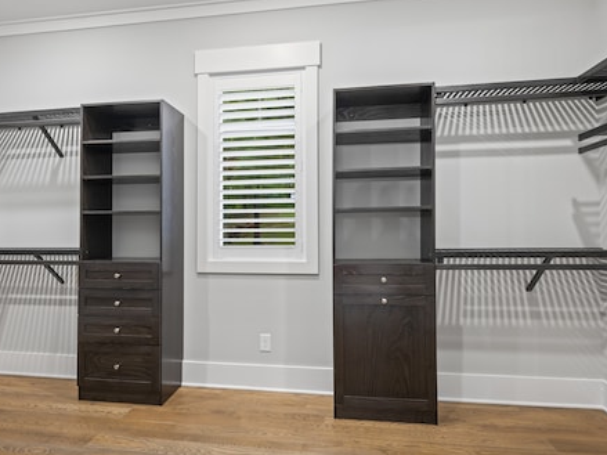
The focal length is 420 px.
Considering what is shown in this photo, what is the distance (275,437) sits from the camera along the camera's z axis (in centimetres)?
229

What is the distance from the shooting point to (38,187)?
127 inches

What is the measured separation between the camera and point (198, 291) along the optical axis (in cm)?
304

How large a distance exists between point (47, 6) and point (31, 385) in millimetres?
2777

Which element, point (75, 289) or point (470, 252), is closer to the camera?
point (470, 252)

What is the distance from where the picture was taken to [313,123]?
289cm

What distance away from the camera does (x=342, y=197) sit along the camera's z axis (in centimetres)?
284

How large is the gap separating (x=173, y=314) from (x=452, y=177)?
82.7 inches

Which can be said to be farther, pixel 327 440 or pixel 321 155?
pixel 321 155

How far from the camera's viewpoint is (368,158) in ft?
9.31

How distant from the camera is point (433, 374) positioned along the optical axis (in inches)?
97.3

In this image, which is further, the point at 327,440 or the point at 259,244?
the point at 259,244

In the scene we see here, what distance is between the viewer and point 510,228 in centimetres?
277

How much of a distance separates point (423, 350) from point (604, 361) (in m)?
1.19

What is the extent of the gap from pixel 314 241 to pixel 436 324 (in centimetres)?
93

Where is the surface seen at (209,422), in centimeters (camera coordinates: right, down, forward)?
(-55, 112, 246)

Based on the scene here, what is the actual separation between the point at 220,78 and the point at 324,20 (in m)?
0.84

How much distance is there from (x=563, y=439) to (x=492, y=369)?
551 mm

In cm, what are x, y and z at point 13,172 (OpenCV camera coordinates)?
(-232, -44, 326)

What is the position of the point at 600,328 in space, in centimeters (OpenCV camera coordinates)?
(185, 63, 272)

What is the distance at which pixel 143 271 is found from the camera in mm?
2693
